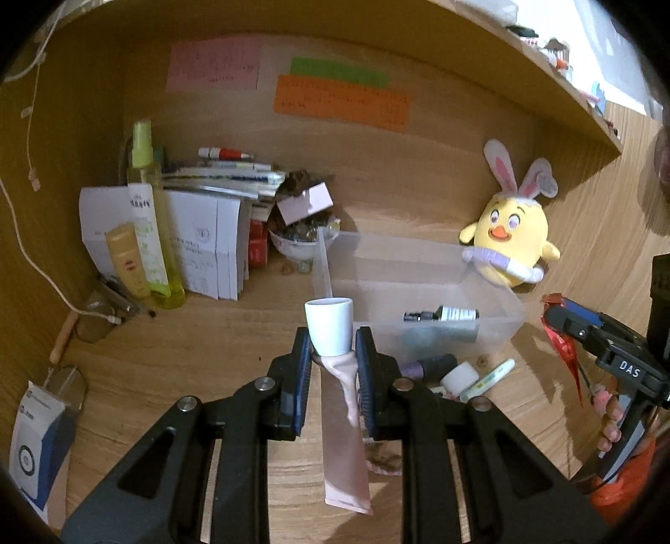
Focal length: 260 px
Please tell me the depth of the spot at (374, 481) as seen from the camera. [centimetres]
16.0

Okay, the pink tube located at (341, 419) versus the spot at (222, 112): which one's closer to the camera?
pink tube located at (341, 419)

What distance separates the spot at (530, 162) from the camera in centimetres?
40.9

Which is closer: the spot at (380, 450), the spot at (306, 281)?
spot at (380, 450)

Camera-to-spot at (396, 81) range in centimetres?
31.2

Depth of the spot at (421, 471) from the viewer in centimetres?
4.4

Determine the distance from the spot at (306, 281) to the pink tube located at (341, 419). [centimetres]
27.2

